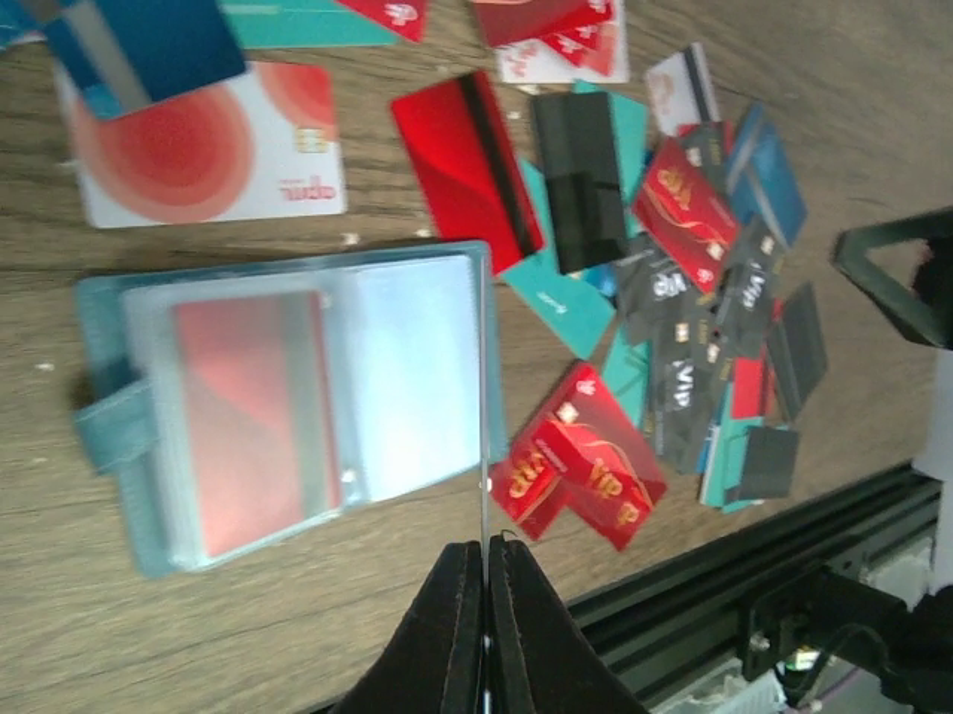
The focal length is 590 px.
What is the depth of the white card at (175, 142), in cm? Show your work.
Actual size ~ 8.6 cm
Endpoints: (74, 148), (337, 134)
Size in the image = sqrt((337 - 74)**2 + (148 - 134)**2) = 263 px
Distance from the camera = focal length * actual size / size in the image = 590 * 8.6 / 263 = 19.3 cm
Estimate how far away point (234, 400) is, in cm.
19.4
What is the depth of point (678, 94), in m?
0.332
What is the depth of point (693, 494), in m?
0.390
